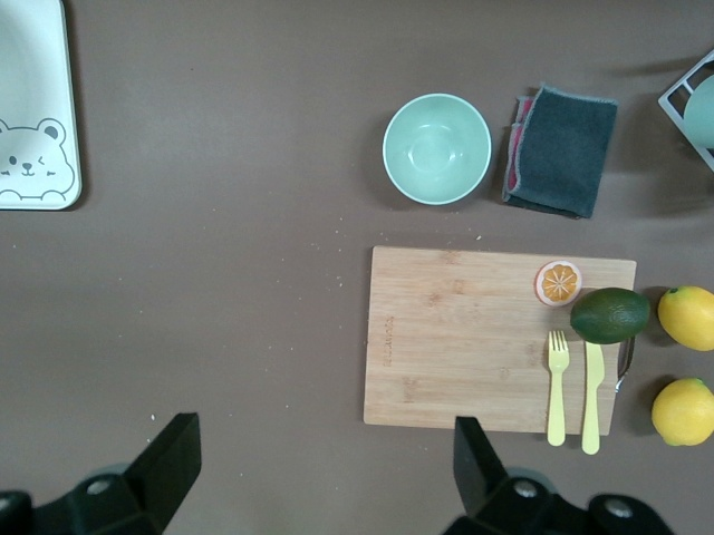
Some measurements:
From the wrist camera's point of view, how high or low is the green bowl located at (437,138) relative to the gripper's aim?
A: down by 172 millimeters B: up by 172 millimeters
B
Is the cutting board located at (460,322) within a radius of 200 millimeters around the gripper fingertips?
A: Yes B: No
B
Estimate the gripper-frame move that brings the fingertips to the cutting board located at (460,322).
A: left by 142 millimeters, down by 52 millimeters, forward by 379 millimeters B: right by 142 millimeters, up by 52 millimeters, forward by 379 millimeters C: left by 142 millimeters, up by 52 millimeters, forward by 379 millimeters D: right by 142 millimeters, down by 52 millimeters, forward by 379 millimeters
D
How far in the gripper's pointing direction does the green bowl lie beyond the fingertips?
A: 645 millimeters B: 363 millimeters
B
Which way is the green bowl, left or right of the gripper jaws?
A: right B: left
A
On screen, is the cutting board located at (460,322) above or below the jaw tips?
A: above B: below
A
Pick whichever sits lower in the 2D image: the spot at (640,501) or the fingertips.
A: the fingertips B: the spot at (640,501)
B
